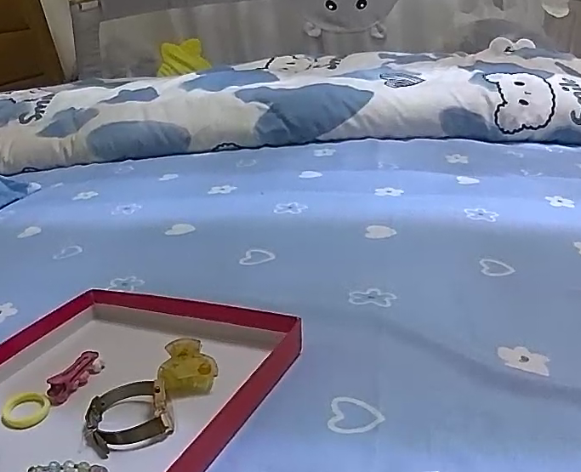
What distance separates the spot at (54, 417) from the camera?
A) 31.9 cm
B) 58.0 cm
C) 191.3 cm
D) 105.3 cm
A)
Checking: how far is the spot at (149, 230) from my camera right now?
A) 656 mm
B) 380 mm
A)
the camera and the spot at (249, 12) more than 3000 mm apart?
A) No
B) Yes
A)
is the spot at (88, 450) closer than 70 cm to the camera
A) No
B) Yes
B)
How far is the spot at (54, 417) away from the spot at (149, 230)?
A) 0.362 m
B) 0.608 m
A)
